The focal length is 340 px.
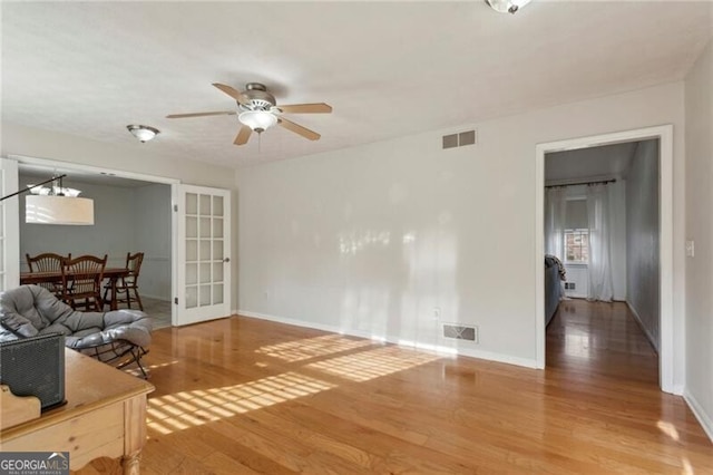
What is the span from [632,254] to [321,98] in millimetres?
6225

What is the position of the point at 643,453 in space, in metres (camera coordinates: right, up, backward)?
(1.65, -1.24, -1.97)

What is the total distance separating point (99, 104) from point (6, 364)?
118 inches

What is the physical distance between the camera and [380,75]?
2600mm

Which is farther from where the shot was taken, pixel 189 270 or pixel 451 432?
pixel 189 270

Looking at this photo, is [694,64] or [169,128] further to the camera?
[169,128]

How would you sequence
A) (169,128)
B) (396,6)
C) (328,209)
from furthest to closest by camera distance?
(328,209) > (169,128) > (396,6)

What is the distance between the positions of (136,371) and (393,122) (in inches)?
138

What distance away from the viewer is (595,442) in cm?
208

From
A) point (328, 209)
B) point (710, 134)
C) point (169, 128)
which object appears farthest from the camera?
point (328, 209)

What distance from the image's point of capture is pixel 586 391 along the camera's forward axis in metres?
2.77

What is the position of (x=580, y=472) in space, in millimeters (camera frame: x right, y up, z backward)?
(1187, -1240, -1812)

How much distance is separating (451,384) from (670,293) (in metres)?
1.87

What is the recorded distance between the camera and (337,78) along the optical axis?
104 inches

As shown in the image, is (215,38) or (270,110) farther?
(270,110)

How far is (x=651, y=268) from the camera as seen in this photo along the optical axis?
421cm

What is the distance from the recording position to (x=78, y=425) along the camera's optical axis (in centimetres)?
105

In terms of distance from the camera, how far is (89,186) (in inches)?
282

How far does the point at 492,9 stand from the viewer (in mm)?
1853

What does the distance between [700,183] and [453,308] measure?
2.23 metres

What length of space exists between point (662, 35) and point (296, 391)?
3.52 metres

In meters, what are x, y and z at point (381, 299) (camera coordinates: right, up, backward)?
(0.31, -0.78, -4.30)

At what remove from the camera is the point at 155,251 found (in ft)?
24.7
